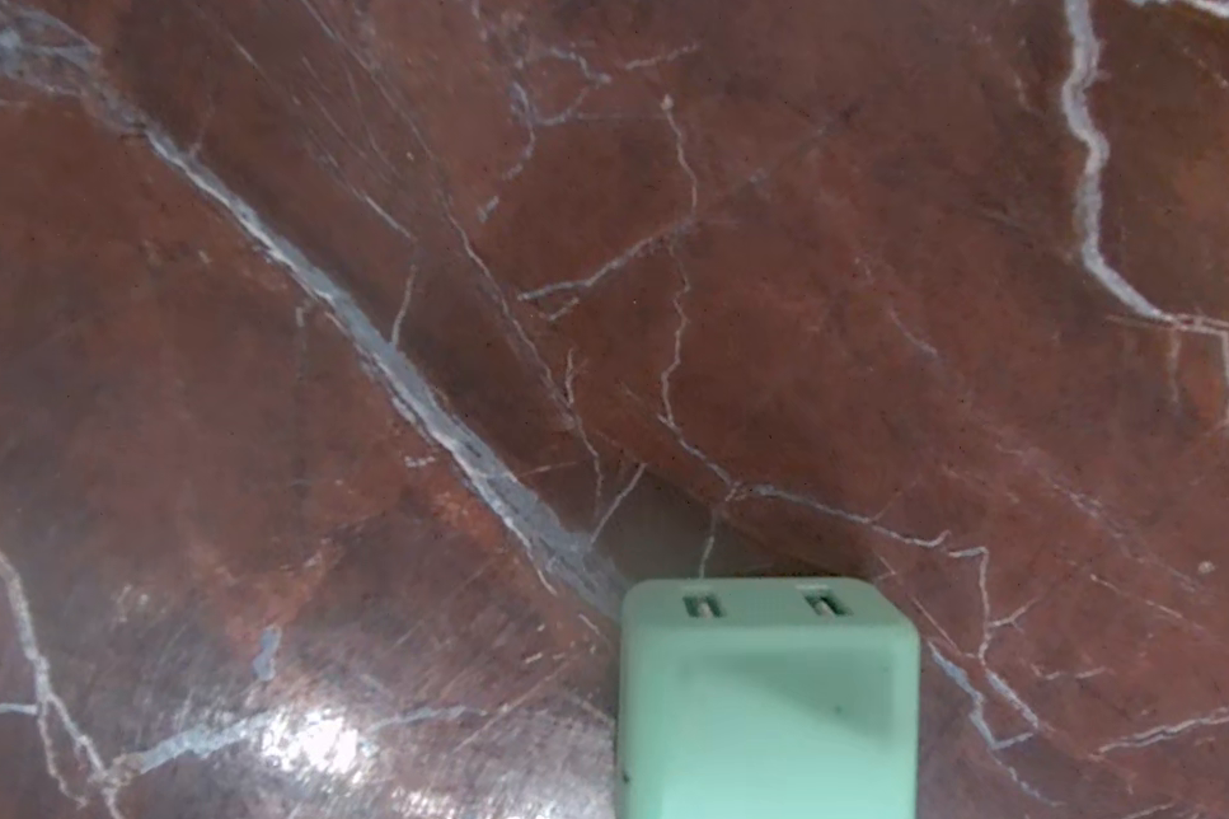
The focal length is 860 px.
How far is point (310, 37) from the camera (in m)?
0.117
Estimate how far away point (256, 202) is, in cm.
12.0
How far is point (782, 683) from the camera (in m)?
0.112
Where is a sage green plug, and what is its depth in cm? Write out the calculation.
Location: (770, 669)
Endpoints: (618, 774), (915, 774)
Apparent size = 915 − 618 = 297 px
Actual size ≈ 4.0 cm
Distance from the camera = focal length × actual size / apparent size = 860 × 4.0 / 297 = 11.6 cm
